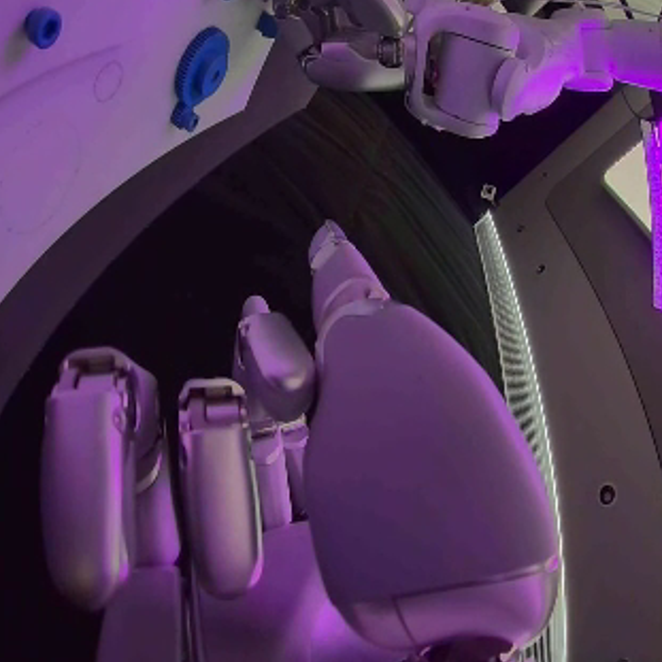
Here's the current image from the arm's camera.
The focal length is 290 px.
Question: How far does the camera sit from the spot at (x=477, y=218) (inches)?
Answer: 99.3 inches

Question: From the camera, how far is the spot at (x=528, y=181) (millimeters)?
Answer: 2133 millimeters

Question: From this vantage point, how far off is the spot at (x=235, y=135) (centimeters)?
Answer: 43.3 centimeters

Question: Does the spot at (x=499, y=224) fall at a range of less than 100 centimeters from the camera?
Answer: no

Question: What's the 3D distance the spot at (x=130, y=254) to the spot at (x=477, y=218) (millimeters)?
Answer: 2895 millimeters

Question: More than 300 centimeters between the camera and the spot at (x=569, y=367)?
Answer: no

